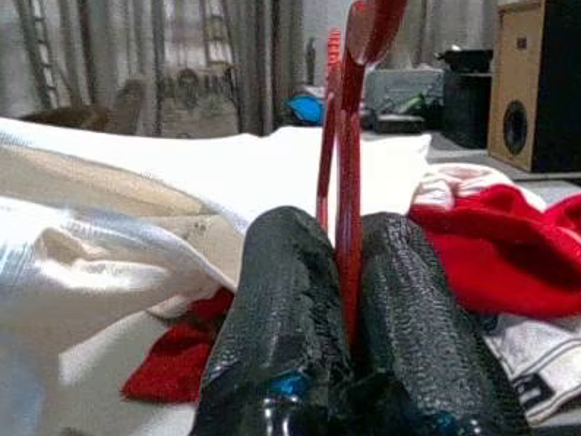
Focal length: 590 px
1. Say how far point (420, 202) is from point (575, 420). In cm, please. Digits only.
18.8
2. Need depth of point (119, 223) from the camera. In cm, please. Digits only.
31.0
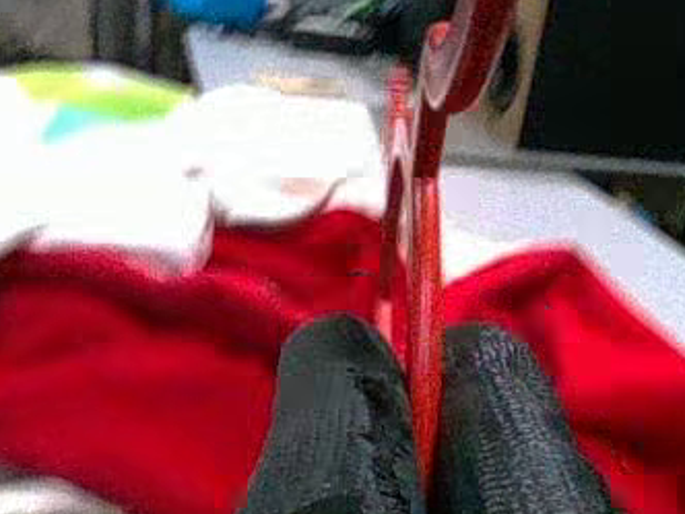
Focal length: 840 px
3. Say how far point (347, 477) is from point (182, 250). In cm, please. Digits only.
18.4
4. Need depth of point (362, 498) from the camera. In cm, please. Digits only.
6.0
